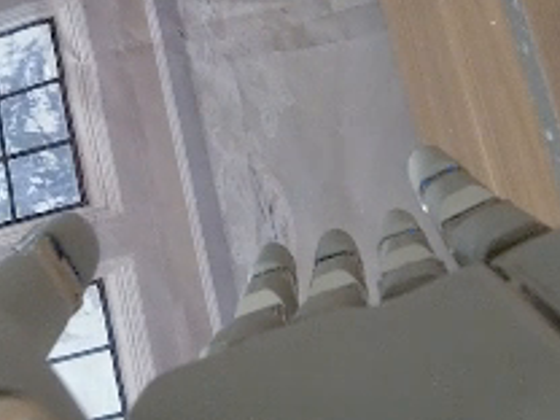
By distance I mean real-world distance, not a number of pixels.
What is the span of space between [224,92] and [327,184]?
119 millimetres

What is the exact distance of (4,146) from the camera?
21.15 inches

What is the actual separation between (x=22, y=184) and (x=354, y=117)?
30.8 centimetres

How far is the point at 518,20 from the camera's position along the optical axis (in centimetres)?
28.0

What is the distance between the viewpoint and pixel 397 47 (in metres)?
0.519

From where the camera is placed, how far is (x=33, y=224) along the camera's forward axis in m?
0.532

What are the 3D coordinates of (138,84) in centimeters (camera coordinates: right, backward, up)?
(-13.2, -53.5, 10.7)

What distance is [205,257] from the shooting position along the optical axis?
530mm

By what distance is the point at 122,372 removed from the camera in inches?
20.78

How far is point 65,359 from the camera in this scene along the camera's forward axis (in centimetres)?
53.1

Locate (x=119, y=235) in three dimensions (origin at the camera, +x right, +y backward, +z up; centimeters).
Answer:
(-14.6, -53.0, -2.0)

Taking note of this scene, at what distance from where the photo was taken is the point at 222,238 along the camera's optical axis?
531 millimetres

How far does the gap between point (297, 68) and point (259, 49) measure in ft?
0.125

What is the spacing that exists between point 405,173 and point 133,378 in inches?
11.44

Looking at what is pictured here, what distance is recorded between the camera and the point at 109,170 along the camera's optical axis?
53.1cm

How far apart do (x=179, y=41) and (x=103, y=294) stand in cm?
22.2

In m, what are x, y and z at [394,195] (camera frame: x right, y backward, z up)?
(0.097, -0.536, 0.014)

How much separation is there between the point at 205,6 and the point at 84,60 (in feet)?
0.401
